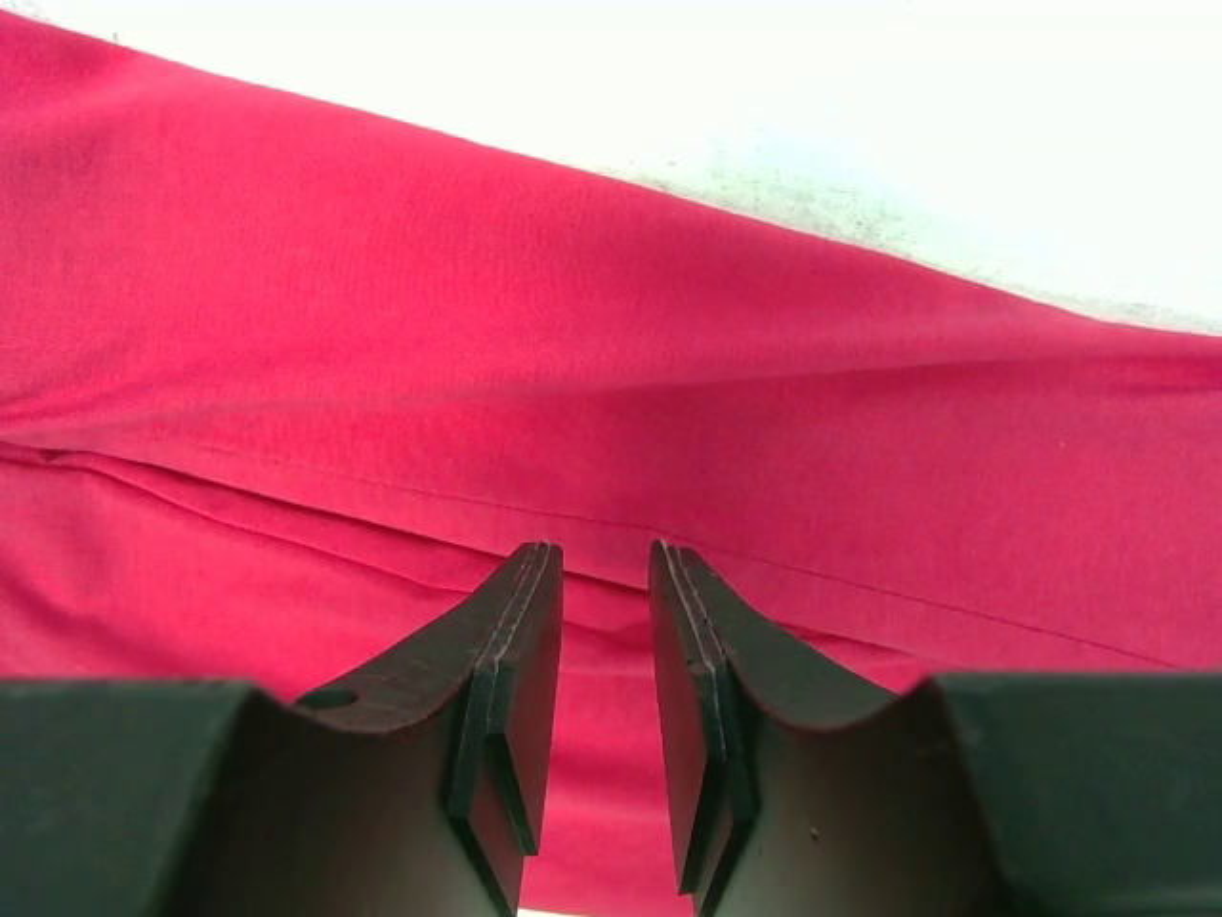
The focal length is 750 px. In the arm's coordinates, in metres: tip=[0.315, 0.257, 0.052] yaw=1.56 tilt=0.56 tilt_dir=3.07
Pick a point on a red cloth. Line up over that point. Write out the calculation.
Red cloth: at (329, 354)
Going straight down, the gripper lands at: (588, 484)
Gap right in the picture ≈ -0.059 m
Gap up in the picture ≈ 0.032 m
Picture right, in the arm's axes = (cos(yaw), sin(yaw)) = (cos(1.56), sin(1.56)) = (0.011, 1.000)
Picture up, in the arm's axes = (-sin(yaw), cos(yaw)) = (-1.000, 0.011)
Move = gap right × picture right + gap up × picture up = -0.059 × (0.011, 1.000) + 0.032 × (-1.000, 0.011) = (-0.033, -0.059) m
Target = tip + move = (0.315, 0.257) + (-0.033, -0.059) = (0.282, 0.198) m
Distance to move = √((-0.033)² + (-0.059)²) = 0.068 m
Lined up to begin with (within 0.02 m)? 0.068 ≥ 0.02, so no
